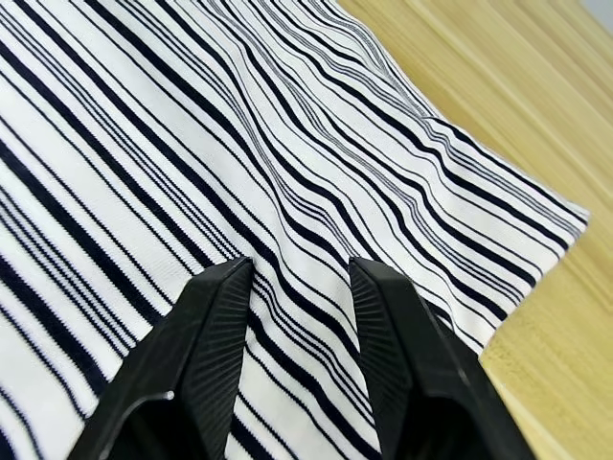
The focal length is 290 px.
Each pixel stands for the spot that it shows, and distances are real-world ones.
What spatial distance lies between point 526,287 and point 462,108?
0.404 ft

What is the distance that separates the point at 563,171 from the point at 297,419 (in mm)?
255

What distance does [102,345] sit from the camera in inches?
3.46

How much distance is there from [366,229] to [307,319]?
0.167ft

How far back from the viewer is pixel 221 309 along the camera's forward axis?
2.78 inches

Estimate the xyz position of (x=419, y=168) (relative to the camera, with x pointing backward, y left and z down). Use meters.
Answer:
(-0.159, -0.062, -0.043)

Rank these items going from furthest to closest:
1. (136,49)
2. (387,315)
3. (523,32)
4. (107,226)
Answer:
(523,32) > (136,49) > (107,226) > (387,315)

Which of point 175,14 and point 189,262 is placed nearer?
point 189,262

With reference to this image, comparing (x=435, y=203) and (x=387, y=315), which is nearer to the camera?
(x=387, y=315)

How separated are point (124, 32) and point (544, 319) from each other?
24.1 cm

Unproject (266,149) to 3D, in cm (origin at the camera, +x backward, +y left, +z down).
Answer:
(-13.1, 1.8, -4.4)

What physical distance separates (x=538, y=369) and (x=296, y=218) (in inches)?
5.21

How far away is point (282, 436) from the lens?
9.4 centimetres

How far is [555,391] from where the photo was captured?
134 millimetres

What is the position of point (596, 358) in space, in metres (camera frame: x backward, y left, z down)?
(-0.150, -0.153, 0.059)

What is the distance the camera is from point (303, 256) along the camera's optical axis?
117 millimetres

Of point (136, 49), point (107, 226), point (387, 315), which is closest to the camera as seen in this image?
point (387, 315)

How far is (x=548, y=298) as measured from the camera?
6.05 inches

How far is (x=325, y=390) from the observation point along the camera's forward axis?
0.102m

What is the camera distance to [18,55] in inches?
4.27

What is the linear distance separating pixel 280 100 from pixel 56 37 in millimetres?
95

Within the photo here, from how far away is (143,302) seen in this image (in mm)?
95

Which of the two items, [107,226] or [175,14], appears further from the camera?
[175,14]
